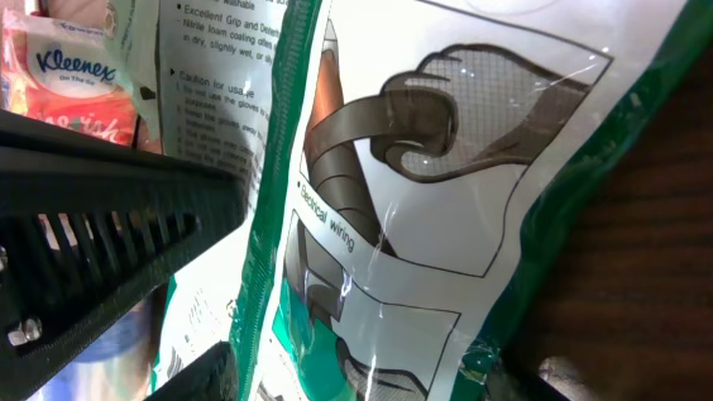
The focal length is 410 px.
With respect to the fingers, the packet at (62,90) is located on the left.
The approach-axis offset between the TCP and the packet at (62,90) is 0.111 metres.
